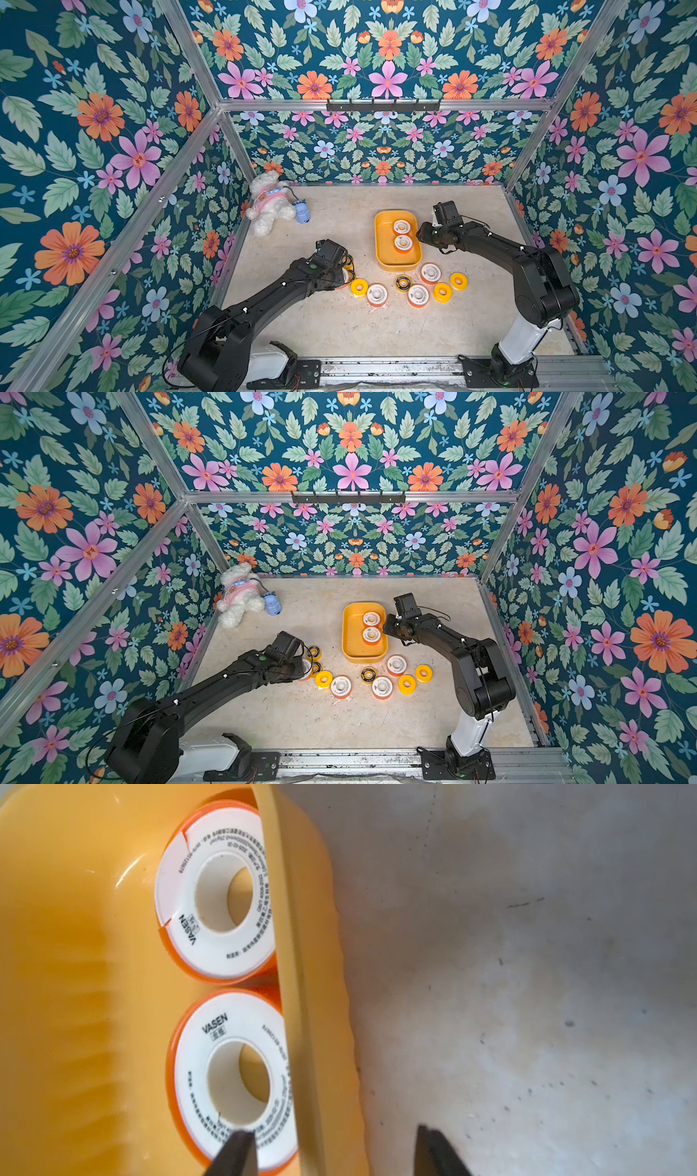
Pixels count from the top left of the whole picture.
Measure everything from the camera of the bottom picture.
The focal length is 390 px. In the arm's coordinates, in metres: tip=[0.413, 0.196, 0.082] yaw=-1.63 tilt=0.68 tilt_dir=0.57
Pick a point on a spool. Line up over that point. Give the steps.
Spool: at (236, 1072)
Spot straight below the gripper: (395, 1077)
Error right in the picture ≈ -0.068 m
Error up in the picture ≈ -0.003 m
Picture right, in the arm's axes = (cos(yaw), sin(yaw)) = (cos(-1.63), sin(-1.63)) = (-0.059, -0.998)
Picture up, in the arm's axes = (-sin(yaw), cos(yaw)) = (0.998, -0.059)
Move = error right × picture right + error up × picture up = -0.068 × (-0.059, -0.998) + (-0.003) × (0.998, -0.059) = (0.001, 0.068) m
Target = tip + move = (0.413, 0.196) + (0.001, 0.068) = (0.414, 0.264) m
Distance to move = √(0.001² + 0.068²) = 0.068 m
Lined up already (within 0.02 m)? 0.068 ≥ 0.02, so no
